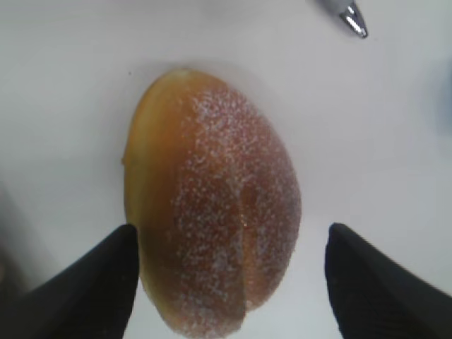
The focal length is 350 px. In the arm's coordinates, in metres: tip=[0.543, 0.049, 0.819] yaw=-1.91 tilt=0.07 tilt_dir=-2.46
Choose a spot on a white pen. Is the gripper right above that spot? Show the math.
White pen: pixel (342, 10)
Where the gripper would land: (233, 249)
Offset right in the picture ≈ 0.046 m
Offset up in the picture ≈ 0.076 m
Picture right, in the arm's axes = (cos(yaw), sin(yaw)) = (cos(-1.91), sin(-1.91)) = (-0.333, -0.943)
Picture up, in the arm's axes = (-sin(yaw), cos(yaw)) = (0.943, -0.333)
Move = offset right × picture right + offset up × picture up = 0.046 × (-0.333, -0.943) + 0.076 × (0.943, -0.333) = (0.056, -0.069) m
Target = tip + move = (0.543, 0.049) + (0.056, -0.069) = (0.599, -0.020) m
Distance to move = √(0.056² + (-0.069)²) = 0.089 m
Lined up (within 0.02 m)? 0.089 ≥ 0.02, so no
